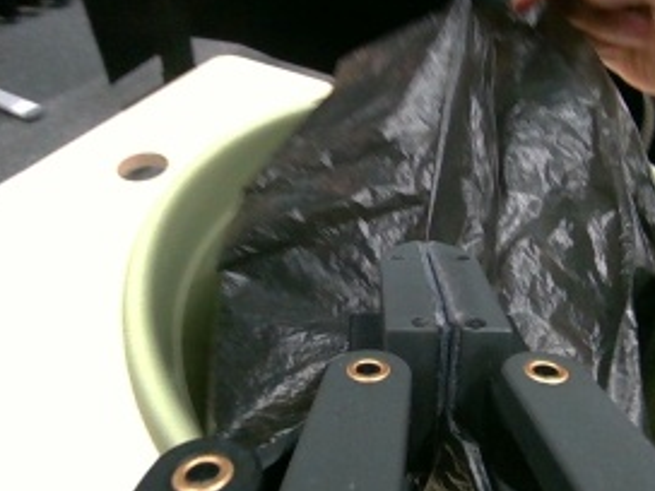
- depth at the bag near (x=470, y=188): 6 inches
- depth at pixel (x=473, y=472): 3 inches
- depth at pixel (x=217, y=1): 61 inches
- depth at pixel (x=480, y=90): 7 inches
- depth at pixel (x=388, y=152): 7 inches
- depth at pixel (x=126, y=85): 75 inches
